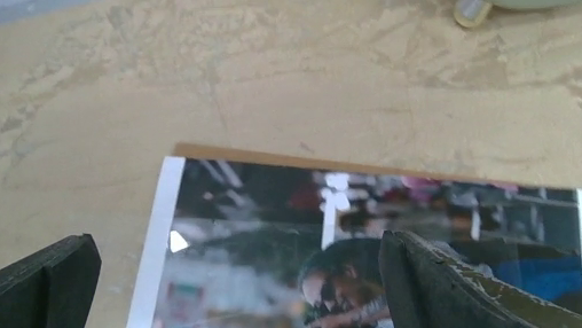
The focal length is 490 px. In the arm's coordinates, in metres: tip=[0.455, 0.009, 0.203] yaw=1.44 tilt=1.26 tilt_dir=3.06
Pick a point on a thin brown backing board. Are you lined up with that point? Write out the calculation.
Thin brown backing board: pixel (189, 150)
Spot straight below the gripper: (294, 316)
Error right in the image ≈ -0.074 m
Error up in the image ≈ 0.116 m
Image right, in the arm's axes = (cos(yaw), sin(yaw)) = (cos(1.44), sin(1.44)) = (0.130, 0.991)
Image up, in the arm's axes = (-sin(yaw), cos(yaw)) = (-0.991, 0.130)
Move = error right × image right + error up × image up = -0.074 × (0.130, 0.991) + 0.116 × (-0.991, 0.130) = (-0.125, -0.058) m
Target = tip + move = (0.455, 0.009) + (-0.125, -0.058) = (0.330, -0.049) m
Length of the move = √((-0.125)² + (-0.058)²) = 0.138 m
Lined up (within 0.02 m)? 0.138 ≥ 0.02, so no
